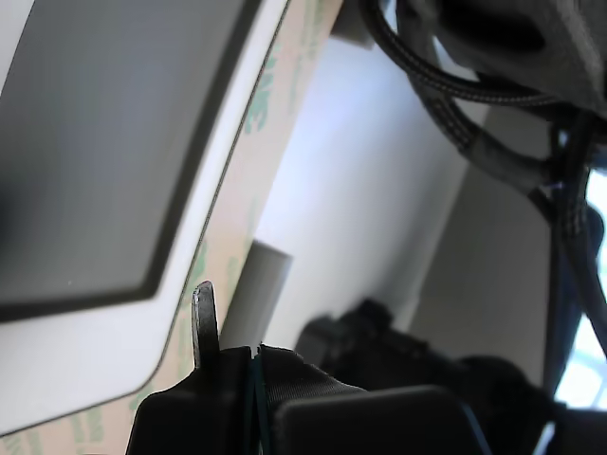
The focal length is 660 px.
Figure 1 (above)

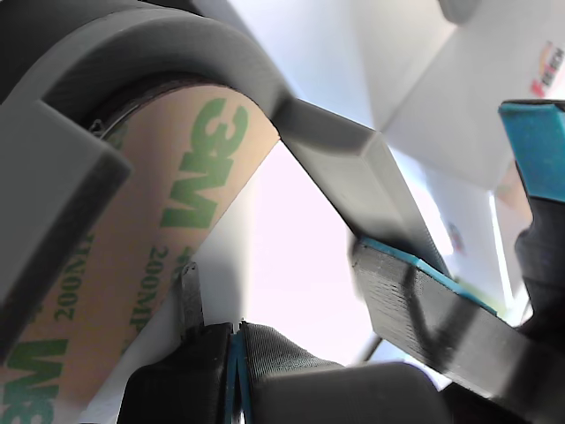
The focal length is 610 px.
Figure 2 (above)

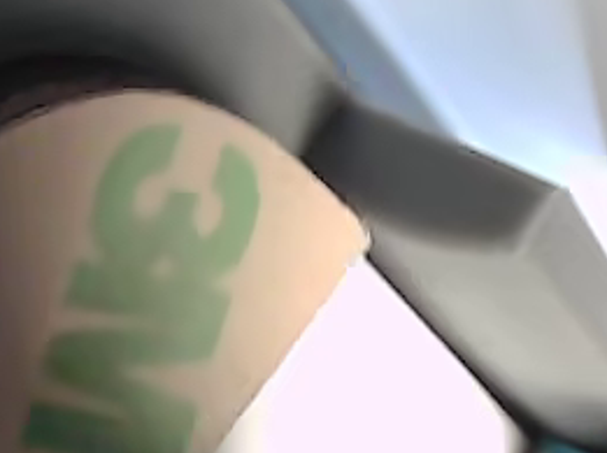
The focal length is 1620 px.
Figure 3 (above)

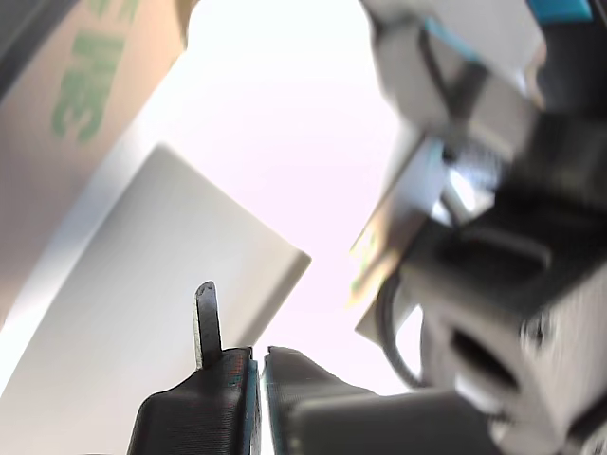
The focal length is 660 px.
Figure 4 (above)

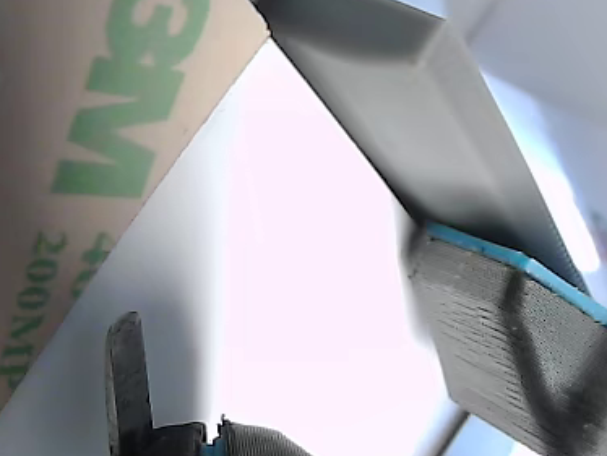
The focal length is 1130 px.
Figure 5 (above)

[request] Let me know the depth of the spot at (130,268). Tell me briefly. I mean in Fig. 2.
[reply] 3.9 inches or so.
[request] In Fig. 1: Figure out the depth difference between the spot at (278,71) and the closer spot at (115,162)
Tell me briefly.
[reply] Around 1.9 inches, I think.
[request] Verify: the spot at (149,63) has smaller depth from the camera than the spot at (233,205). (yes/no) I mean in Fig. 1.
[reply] yes
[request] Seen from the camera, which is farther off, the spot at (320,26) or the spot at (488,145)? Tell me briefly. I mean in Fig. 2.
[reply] The spot at (488,145) is deeper.
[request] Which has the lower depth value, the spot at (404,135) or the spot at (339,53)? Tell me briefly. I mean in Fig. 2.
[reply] The spot at (339,53) is in front.
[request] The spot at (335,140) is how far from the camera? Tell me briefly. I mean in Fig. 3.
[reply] Looks like 5.0 inches.
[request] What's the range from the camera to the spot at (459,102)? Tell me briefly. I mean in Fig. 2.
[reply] Somewhere near 12.7 inches.
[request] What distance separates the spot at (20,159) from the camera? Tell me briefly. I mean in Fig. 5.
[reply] Close to 3.8 inches.
